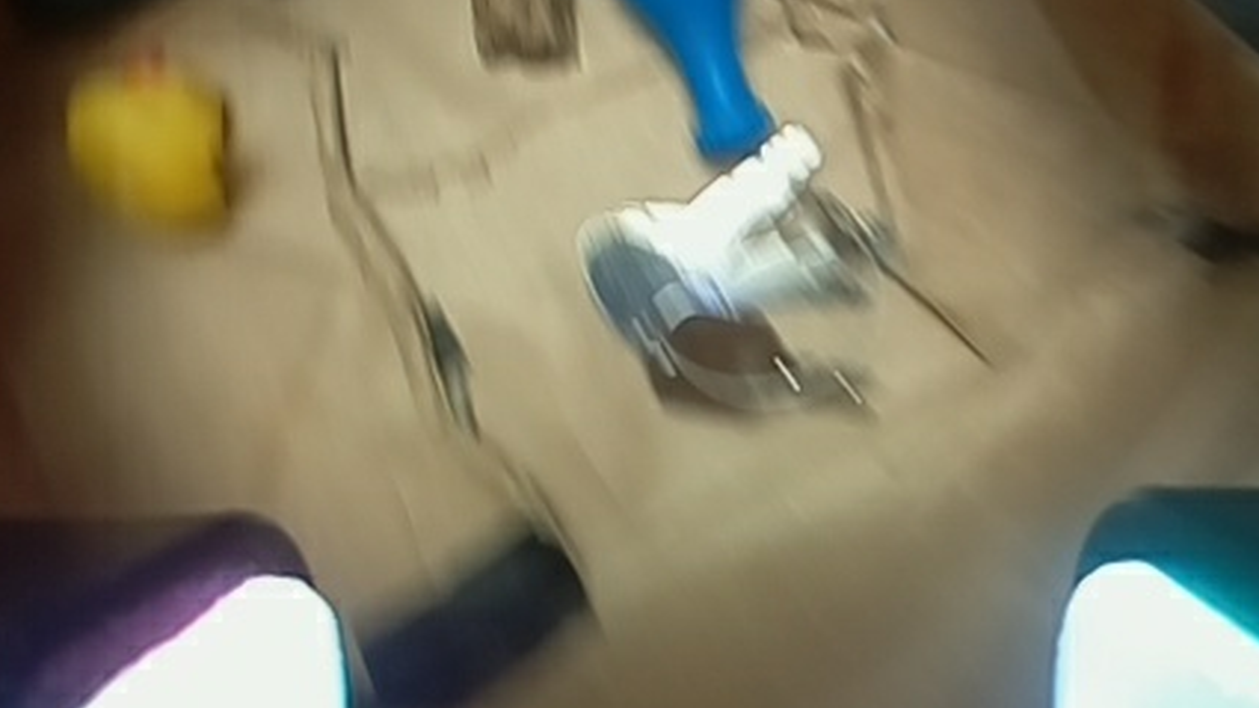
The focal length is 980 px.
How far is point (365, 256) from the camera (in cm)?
21.7
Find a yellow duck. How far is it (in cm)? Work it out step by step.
Position in the image: (143, 122)
Opposite edges: (69, 143), (226, 143)
Apparent size = 226 − 69 = 157 px
Real size ≈ 3.1 cm
Distance = focal length × real size / apparent size = 980 × 3.1 / 157 = 19.4 cm
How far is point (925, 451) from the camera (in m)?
0.210
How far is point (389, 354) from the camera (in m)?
0.214
